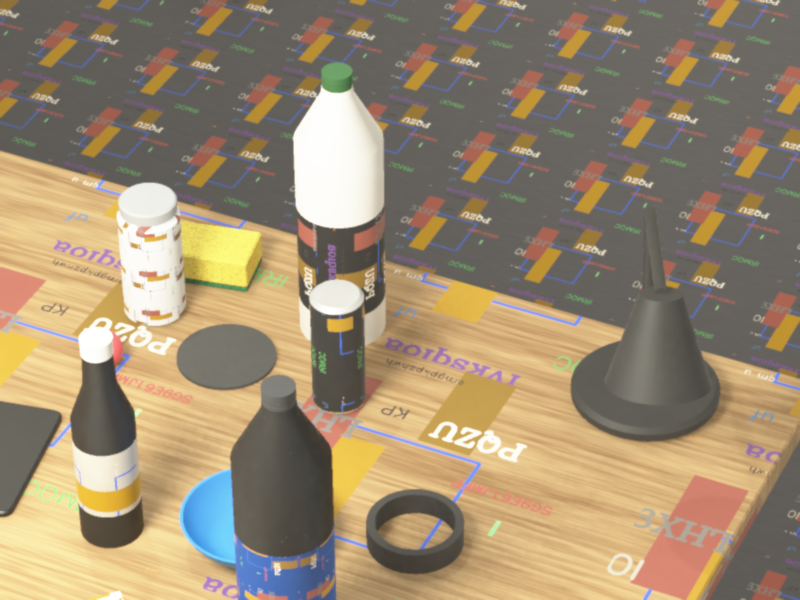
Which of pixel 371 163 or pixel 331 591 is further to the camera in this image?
pixel 371 163

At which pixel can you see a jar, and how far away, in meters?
[151,254], 3.091 meters

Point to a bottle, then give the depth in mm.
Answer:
[283, 502], 2618 mm

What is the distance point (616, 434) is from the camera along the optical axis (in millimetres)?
3006

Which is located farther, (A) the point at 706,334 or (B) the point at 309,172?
(A) the point at 706,334

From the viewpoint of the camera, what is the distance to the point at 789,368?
14.422ft

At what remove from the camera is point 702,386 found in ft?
9.279

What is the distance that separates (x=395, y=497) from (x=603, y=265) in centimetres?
172.1

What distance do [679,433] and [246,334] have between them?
46.0 cm

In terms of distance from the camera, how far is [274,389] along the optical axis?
2.591m

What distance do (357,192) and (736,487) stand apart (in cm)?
46.6

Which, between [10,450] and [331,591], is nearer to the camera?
[331,591]

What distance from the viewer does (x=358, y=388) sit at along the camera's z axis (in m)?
3.030

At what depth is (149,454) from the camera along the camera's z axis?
9.840 feet

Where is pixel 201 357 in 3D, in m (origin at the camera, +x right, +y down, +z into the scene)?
(-0.201, 0.058, 3.110)

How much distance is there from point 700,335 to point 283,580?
1.872 metres

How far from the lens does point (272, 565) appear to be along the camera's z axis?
2664 millimetres

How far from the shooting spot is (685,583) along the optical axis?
285.1 centimetres

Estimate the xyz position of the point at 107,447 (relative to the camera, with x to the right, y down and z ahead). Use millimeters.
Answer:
(-268, 135, 2817)
